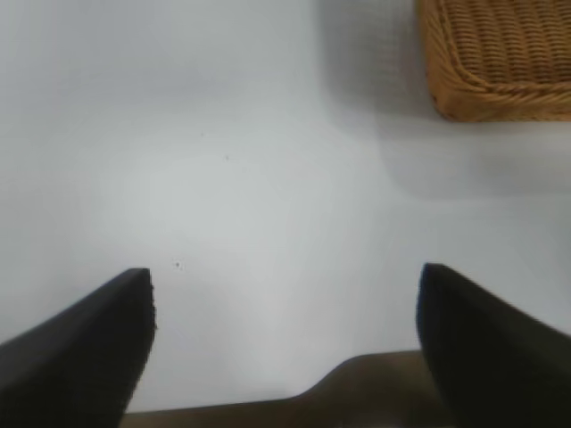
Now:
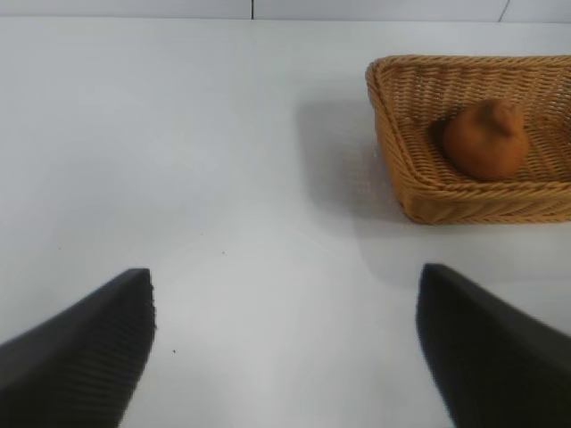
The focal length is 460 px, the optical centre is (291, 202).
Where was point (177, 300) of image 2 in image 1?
[178, 209]
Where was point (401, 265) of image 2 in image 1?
[427, 170]
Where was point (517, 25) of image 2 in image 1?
out of view
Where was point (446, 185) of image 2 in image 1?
[497, 87]
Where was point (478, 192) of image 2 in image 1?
[536, 95]
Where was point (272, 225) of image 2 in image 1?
[283, 120]
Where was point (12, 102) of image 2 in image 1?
out of view
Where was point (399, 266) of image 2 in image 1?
[424, 171]
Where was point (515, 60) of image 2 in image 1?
out of view
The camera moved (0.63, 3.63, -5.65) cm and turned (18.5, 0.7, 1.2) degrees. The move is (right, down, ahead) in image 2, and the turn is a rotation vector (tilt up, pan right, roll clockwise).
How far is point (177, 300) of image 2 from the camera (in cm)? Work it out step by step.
Same point in image 1: (178, 209)
Lens distortion: small
Without the rotation = (178, 209) rotated by (-18.5, -0.7, -1.2) degrees = (167, 367)
Parallax in y = 367 - 300 = 67 px
Pixels from centre = 367 - 202 = 165 px
Depth = (focal length * move down - pixels from centre * move ahead) / parallax = (460 * 3.63 - 165 * (-5.65)) / 67 = (1669.8 - (-932.25)) / 67 = 2602.05 / 67 = 38.8 cm
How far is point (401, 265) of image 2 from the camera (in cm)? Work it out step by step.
Same point in image 1: (427, 170)
Lens distortion: small
Without the rotation = (427, 170) rotated by (-18.5, -0.7, -1.2) degrees = (426, 318)
Parallax in y = 318 - 265 = 53 px
Pixels from centre = 318 - 202 = 116 px
Depth = (focal length * move down - pixels from centre * move ahead) / parallax = (460 * 3.63 - 116 * (-5.65)) / 53 = (1669.8 - (-655.4)) / 53 = 2325.2 / 53 = 43.9 cm
